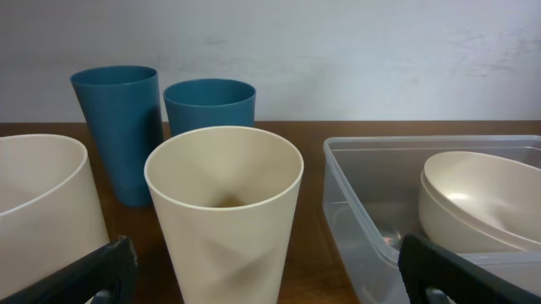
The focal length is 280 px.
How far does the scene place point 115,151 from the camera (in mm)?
322

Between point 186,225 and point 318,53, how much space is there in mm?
536

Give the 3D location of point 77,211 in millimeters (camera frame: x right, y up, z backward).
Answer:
(-124, -37, -173)

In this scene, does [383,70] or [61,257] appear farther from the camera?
[383,70]

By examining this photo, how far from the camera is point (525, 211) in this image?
0.336 meters

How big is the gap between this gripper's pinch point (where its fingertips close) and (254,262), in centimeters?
6.9

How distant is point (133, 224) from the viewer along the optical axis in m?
0.343

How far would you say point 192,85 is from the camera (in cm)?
30.1

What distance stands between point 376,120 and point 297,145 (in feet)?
0.865

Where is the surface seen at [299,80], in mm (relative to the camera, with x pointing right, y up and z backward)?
(62, 162, -615)

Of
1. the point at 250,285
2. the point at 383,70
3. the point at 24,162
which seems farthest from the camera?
the point at 383,70

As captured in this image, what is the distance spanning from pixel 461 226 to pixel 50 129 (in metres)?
0.722

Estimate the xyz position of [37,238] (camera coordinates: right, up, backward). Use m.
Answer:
(-0.133, -0.049, -0.154)

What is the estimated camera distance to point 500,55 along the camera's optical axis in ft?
2.107

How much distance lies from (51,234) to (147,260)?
155 mm

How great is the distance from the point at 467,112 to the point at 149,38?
2.553ft

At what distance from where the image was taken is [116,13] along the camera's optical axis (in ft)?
1.678

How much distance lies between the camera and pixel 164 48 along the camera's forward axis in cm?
55.1

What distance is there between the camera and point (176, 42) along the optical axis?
54.8 cm

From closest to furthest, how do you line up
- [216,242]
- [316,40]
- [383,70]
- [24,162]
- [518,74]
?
[216,242]
[24,162]
[316,40]
[383,70]
[518,74]

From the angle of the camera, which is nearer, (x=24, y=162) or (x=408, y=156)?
(x=24, y=162)

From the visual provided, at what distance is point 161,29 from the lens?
53.4 cm

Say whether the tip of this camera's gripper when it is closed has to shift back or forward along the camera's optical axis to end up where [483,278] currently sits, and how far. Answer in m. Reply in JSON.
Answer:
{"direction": "back", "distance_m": 0.032}

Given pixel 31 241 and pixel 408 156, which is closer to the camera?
pixel 31 241

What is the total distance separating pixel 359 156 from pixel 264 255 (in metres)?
0.231

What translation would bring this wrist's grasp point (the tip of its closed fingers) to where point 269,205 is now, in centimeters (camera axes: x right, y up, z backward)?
(0.0, 0.7, -4.4)

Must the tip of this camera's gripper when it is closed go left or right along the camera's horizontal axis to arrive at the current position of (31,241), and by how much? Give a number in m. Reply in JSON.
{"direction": "left", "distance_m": 0.134}
